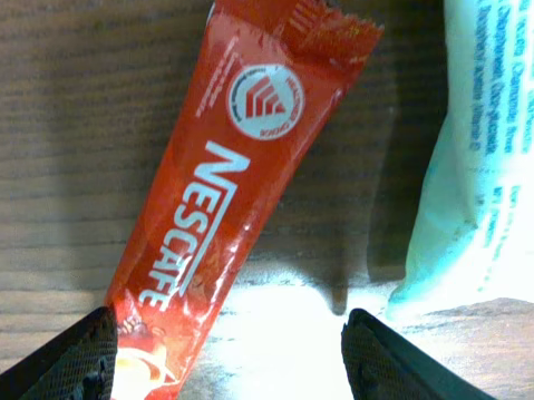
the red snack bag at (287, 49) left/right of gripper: right
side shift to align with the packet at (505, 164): right: 5 centimeters
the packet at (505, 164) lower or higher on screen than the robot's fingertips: higher
